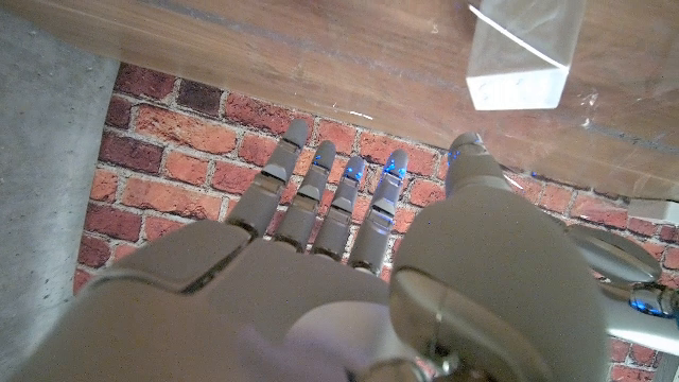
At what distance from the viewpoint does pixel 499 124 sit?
0.355m

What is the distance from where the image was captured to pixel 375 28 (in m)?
0.211

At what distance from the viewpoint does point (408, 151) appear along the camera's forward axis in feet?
1.796

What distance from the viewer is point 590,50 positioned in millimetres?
182

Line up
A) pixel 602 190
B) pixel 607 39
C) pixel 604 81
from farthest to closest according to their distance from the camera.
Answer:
pixel 602 190 → pixel 604 81 → pixel 607 39

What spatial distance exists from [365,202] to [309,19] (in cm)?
37.1

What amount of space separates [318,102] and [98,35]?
349 mm

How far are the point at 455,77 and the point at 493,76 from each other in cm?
12.8

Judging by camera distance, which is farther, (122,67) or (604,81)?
(122,67)

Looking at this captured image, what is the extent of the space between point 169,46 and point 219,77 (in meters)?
0.086

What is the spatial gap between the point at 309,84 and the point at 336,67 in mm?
85

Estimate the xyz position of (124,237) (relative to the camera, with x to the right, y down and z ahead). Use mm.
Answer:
(-460, 74, 495)

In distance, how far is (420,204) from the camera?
0.559 meters

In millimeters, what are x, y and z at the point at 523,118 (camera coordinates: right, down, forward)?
(240, -100, 316)

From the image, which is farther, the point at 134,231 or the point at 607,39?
the point at 134,231

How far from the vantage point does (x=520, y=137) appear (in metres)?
0.386

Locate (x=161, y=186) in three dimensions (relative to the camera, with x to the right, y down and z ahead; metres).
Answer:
(-0.382, -0.025, 0.495)

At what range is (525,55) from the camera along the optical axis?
12.7cm

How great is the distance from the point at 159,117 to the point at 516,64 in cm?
59.8

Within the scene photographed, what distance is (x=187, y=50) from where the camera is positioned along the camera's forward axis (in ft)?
1.141

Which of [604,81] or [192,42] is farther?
[192,42]

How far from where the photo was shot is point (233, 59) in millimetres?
343

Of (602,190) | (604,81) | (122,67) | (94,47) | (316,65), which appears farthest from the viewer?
(602,190)
